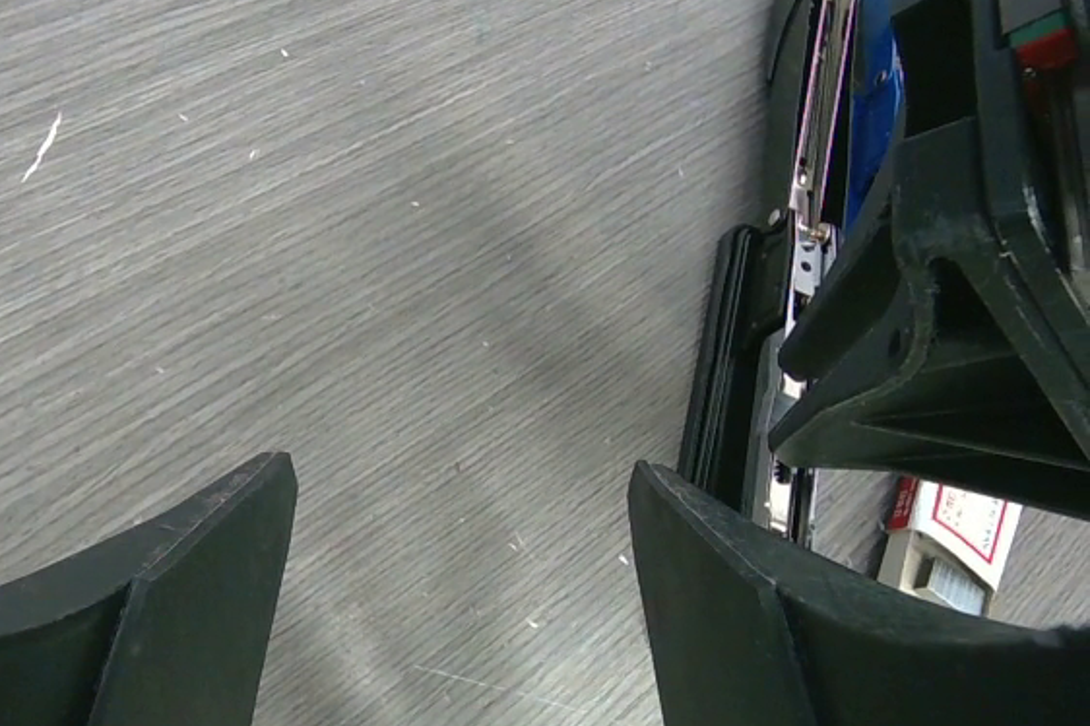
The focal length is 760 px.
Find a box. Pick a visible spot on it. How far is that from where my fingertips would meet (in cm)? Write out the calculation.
Where the fingertips would meet: at (458, 472), depth ~ 14.9 cm
Box: at (949, 536), depth ~ 23.9 cm
Ahead = object depth - fingertip depth = 23.9 - 14.9 = 9.0 cm
Right of the fingertips ~ 15.5 cm
Down from the fingertips ~ 3.1 cm
Total distance = sqrt(ahead**2 + right**2 + down**2) = sqrt(9.0**2 + 15.5**2 + 3.1**2) = 18.2 cm
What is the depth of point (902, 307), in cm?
14.5
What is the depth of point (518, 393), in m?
0.238
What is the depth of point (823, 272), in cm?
24.8
